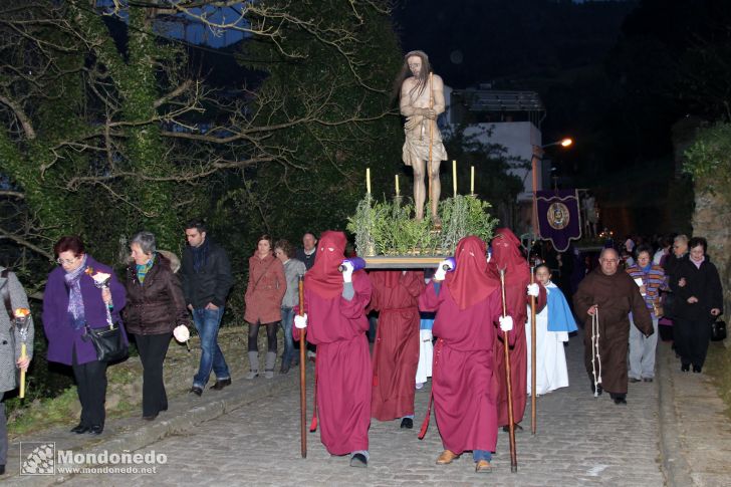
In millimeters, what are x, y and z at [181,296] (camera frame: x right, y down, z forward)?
(-1892, 547, 8930)

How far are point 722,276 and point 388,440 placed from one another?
8.48 metres

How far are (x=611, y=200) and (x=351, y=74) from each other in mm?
54368

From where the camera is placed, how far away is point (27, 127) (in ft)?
39.9

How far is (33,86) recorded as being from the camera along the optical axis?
12961 mm

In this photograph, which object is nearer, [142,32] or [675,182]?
[142,32]

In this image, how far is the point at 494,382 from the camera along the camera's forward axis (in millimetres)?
7570

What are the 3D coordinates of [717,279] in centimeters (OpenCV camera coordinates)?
(503, 52, 1242)

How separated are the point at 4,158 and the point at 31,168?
1.20ft

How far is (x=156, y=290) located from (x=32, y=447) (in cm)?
192

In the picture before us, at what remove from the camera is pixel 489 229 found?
32.8 feet

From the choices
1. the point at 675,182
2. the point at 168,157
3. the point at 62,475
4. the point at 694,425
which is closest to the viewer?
the point at 62,475

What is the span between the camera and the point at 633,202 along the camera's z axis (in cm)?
6328

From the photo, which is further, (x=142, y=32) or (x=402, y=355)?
(x=142, y=32)

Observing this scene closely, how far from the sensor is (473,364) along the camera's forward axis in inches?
294

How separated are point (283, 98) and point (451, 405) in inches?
347

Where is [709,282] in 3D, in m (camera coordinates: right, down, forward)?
(4.90, 0.56, 12.39)

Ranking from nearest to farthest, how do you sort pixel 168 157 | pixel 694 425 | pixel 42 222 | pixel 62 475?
pixel 62 475, pixel 694 425, pixel 42 222, pixel 168 157

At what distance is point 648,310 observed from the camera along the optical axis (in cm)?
1067

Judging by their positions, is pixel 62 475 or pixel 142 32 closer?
pixel 62 475

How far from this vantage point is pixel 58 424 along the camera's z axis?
8805 millimetres

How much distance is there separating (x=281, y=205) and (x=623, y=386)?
8.51 meters

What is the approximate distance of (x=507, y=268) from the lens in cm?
884
